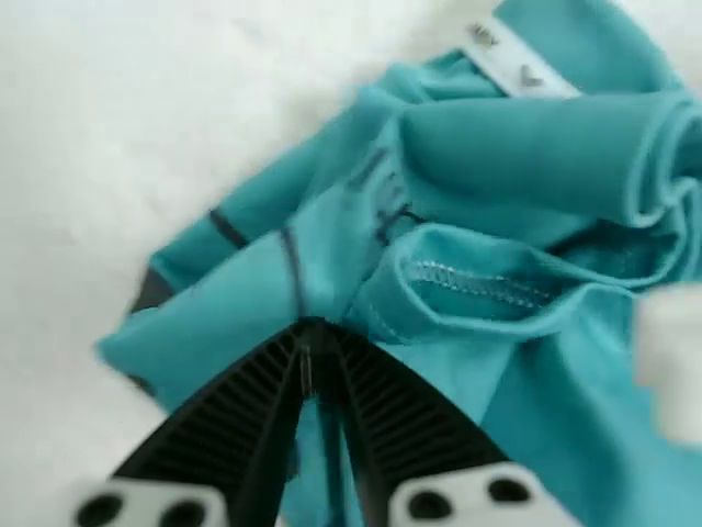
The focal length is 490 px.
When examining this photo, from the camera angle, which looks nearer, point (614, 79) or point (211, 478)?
point (211, 478)

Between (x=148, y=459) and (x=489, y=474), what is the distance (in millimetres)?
55

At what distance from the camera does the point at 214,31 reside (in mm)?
147

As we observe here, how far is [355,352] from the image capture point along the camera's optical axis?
0.359 feet

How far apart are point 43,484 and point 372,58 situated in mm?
194

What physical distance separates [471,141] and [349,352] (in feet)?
0.180

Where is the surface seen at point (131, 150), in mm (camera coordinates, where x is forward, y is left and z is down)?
(157, 69, -35)

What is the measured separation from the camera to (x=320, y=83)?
5.88 inches

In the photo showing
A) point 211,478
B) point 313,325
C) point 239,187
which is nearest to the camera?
point 211,478

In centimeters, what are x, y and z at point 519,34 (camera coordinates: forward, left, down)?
(12.5, -4.2, -5.8)

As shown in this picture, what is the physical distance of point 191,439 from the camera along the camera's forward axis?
0.286 feet

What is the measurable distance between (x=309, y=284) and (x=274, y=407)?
1.43 inches

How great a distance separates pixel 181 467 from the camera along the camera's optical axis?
0.081 meters

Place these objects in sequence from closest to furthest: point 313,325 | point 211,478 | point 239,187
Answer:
point 211,478 < point 313,325 < point 239,187

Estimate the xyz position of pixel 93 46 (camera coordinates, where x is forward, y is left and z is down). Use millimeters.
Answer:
(150, 77, -65)

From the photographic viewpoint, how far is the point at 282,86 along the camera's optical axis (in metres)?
0.150

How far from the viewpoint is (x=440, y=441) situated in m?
0.085

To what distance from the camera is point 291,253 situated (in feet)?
0.404

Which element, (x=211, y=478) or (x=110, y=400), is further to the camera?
(x=110, y=400)

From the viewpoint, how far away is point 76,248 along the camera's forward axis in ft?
0.540

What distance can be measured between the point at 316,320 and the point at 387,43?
0.084 m

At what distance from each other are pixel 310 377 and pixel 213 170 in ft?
0.256
